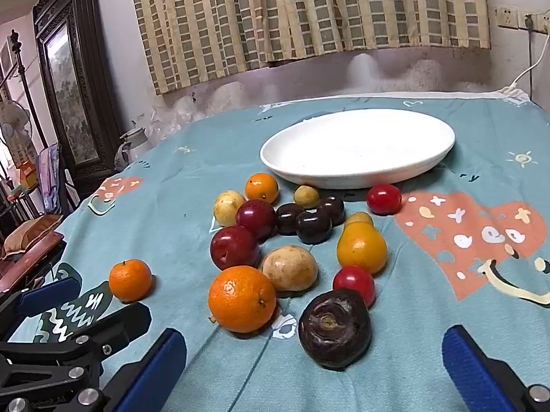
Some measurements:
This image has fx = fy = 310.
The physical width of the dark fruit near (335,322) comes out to 0.044 metres.
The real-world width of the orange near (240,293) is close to 0.045 metres.
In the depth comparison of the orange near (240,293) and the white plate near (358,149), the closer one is the orange.
